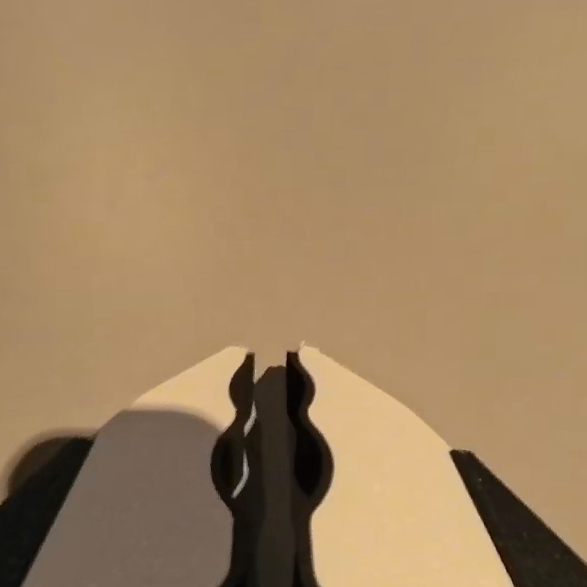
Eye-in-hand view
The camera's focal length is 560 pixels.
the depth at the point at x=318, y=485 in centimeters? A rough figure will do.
9 cm.
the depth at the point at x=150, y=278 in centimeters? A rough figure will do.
17 cm.
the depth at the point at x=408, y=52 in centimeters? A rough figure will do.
23 cm.
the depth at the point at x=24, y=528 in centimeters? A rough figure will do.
7 cm.
